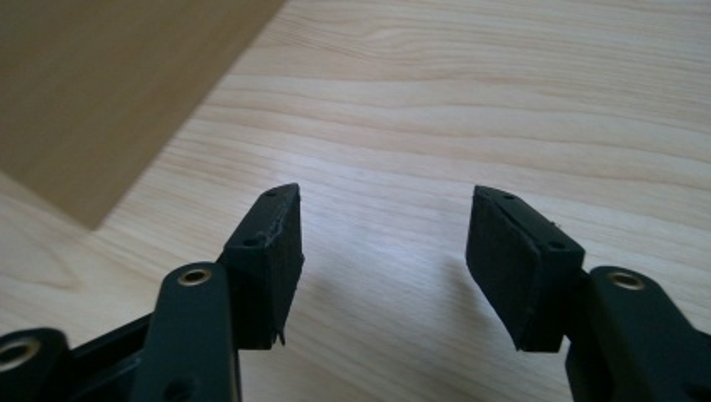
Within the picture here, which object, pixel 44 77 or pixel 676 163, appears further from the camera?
pixel 676 163

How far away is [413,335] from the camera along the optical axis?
0.106 meters

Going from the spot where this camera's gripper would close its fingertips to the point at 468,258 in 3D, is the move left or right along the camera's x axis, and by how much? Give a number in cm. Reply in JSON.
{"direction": "right", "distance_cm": 2.7}

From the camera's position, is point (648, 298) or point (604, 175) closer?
point (648, 298)

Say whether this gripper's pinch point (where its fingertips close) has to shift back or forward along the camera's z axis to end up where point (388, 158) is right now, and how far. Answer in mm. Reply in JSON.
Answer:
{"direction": "forward", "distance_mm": 27}

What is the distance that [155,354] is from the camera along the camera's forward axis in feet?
0.165

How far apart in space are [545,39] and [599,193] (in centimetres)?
8.5

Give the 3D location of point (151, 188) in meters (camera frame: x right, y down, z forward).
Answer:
(-0.078, -0.005, 0.139)

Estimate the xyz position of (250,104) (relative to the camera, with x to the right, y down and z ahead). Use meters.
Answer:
(-0.046, -0.042, 0.159)

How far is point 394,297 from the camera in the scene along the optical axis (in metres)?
0.112

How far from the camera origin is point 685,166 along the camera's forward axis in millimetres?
129

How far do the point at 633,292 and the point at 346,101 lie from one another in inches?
4.80

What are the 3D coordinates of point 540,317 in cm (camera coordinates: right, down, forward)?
(3.7, 2.3, 7.2)

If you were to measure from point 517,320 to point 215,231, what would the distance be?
9.9 cm

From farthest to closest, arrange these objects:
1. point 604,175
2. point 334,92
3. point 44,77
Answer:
1. point 334,92
2. point 604,175
3. point 44,77

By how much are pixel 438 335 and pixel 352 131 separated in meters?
0.083

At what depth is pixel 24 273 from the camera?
124 millimetres

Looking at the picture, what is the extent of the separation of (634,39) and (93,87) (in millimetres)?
219

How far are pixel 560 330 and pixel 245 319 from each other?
0.063 meters

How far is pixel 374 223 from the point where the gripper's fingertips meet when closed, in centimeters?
1.3

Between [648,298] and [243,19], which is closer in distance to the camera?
[648,298]

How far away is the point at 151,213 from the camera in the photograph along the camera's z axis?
0.438 feet

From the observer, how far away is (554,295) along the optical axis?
0.229 feet

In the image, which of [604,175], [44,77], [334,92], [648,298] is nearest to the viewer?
[648,298]

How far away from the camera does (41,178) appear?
0.109 metres

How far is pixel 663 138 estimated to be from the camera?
13.6cm

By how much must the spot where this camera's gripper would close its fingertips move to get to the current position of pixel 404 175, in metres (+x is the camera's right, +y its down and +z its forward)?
(0.010, -0.016, 0.023)
